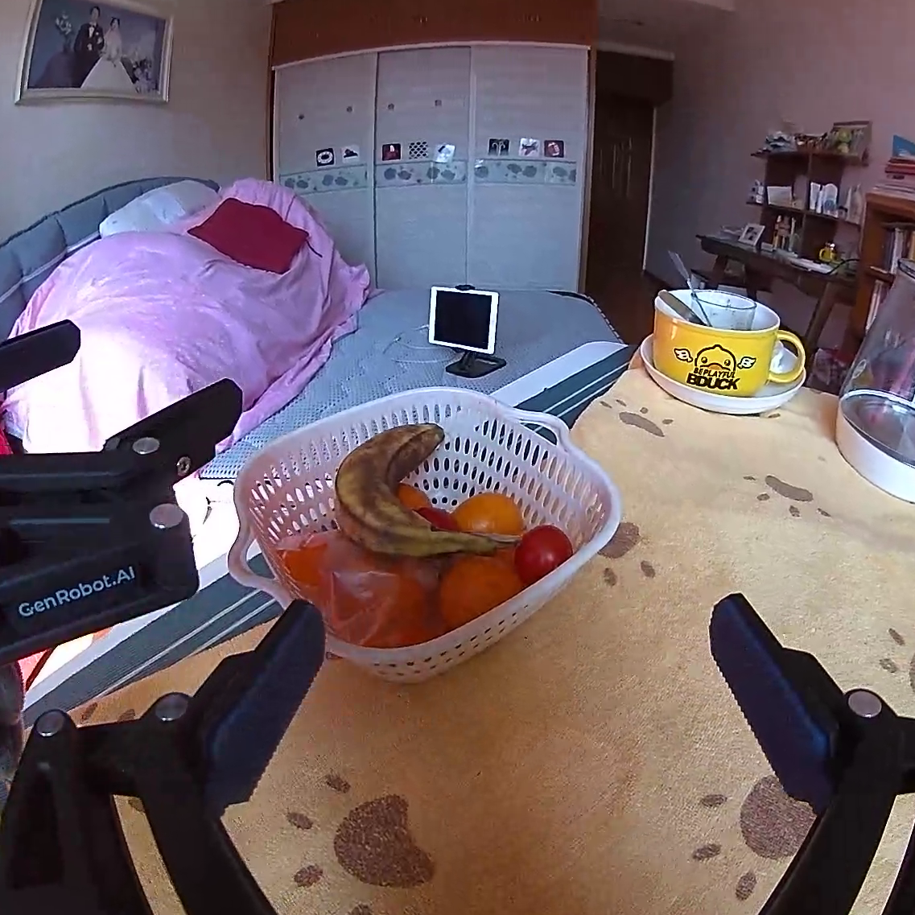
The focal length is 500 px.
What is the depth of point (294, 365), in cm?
135.3
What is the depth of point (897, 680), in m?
0.198
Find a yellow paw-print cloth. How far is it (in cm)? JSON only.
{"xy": [572, 804], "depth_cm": 16.8}
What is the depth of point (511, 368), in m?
1.416
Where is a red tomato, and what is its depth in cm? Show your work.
Pixel: (541, 550)
Edge pixels: (515, 567), (565, 534)
Size in the image = √((565 − 515)² + (567 − 534)²) = 60 px
True size ≈ 2.7 cm
Distance = focal length × true size ÷ size in the image = 500 × 2.7 ÷ 60 = 22.5 cm
